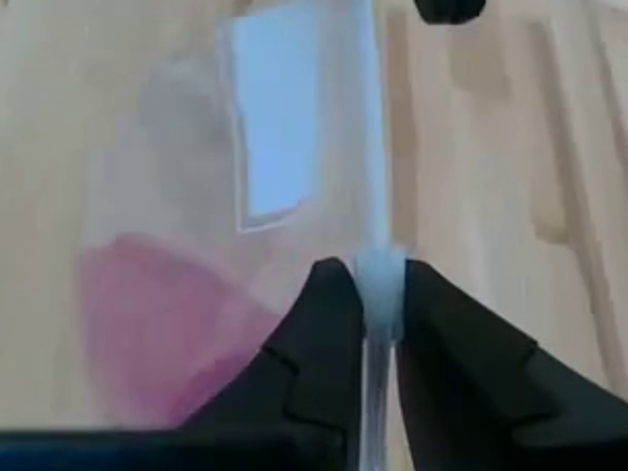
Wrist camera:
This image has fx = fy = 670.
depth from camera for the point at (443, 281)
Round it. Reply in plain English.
From where the picture was taken, the point at (443, 281) is about 10 centimetres away.
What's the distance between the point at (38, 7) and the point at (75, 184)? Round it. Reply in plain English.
Measured in 3D, the distance from the point at (38, 7) to the point at (75, 184) is 11 centimetres.
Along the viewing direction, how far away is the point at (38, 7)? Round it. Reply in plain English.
Looking through the camera, the point at (38, 7) is about 35 centimetres away.
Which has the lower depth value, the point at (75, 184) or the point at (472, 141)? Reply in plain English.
Between the point at (75, 184) and the point at (472, 141), the one that comes first in depth is the point at (75, 184).
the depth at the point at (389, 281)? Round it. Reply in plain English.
In camera coordinates, the point at (389, 281) has a depth of 10 centimetres.
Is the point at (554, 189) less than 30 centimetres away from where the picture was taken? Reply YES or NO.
NO
